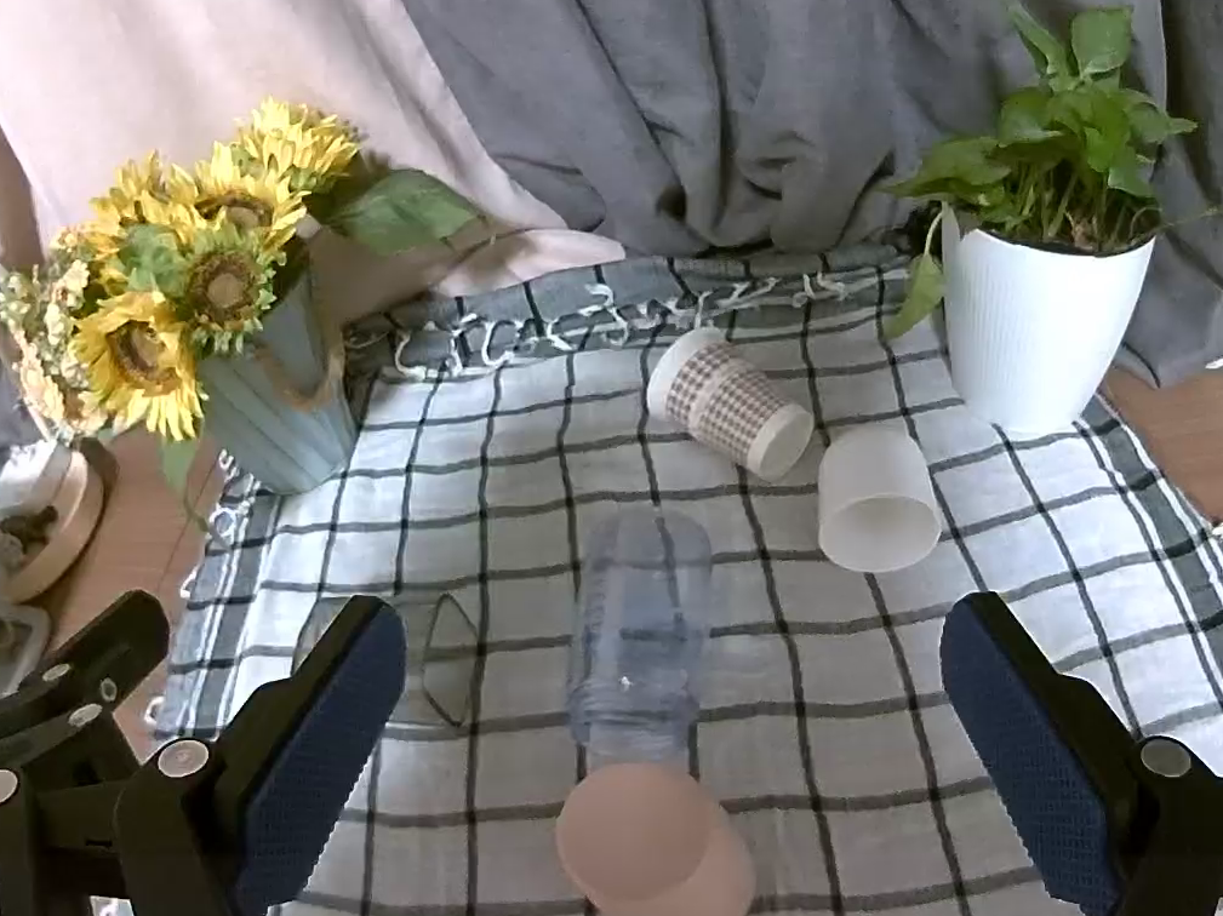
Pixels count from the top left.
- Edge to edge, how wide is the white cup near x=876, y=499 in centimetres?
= 6.5
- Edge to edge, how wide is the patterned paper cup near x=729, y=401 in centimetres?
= 6.0
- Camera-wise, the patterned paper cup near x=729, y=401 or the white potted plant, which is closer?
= white potted plant
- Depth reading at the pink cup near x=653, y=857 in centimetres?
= 22.2
